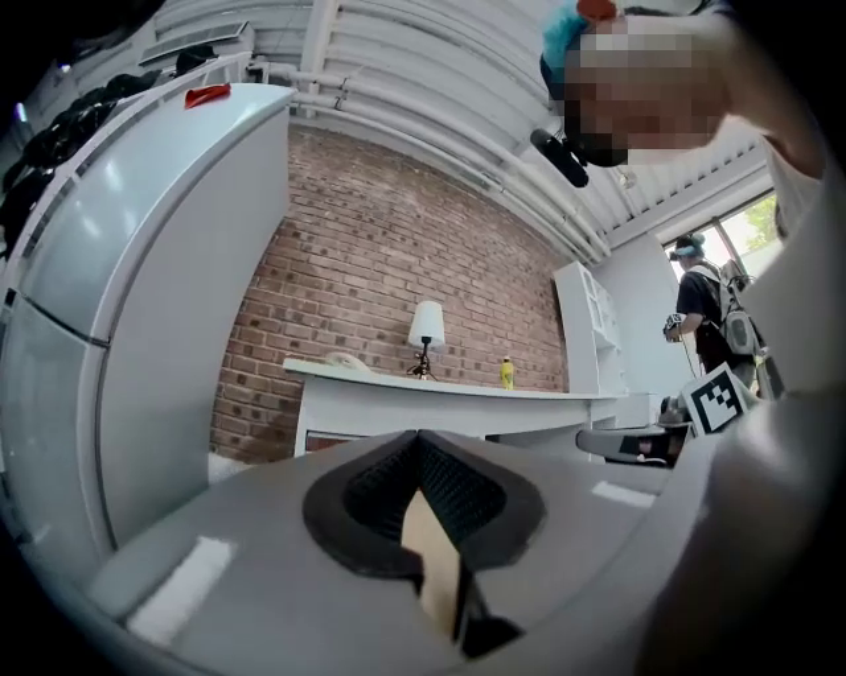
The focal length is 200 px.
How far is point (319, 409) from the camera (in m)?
0.26
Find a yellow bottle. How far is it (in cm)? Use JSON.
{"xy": [506, 371], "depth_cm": 94.7}
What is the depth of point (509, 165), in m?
1.45
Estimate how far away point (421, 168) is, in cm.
135.1
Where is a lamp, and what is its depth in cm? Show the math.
Pixel: (427, 328)
Edges: (408, 339), (444, 340)
Apparent size = sqrt((444 - 408)^2 + (340 - 339)^2) = 36 px
True size ≈ 14.8 cm
Depth = focal length * true size / apparent size = 200 * 14.8 / 36 = 82.2 cm
